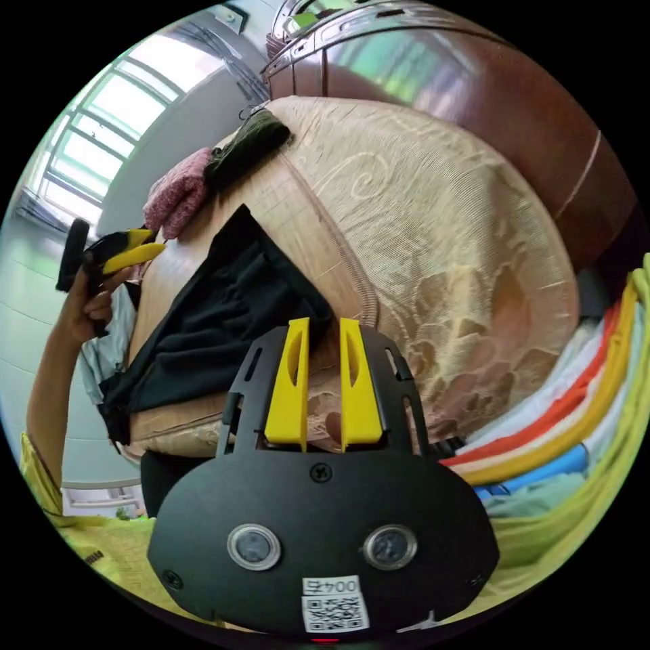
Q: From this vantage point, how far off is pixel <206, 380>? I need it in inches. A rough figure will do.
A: 11
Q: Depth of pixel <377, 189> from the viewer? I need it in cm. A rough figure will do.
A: 19
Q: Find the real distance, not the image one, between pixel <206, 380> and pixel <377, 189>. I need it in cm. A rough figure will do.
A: 38
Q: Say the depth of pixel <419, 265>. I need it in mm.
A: 166
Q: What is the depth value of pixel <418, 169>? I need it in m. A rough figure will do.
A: 0.14
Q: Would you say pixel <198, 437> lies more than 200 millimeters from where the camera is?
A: yep
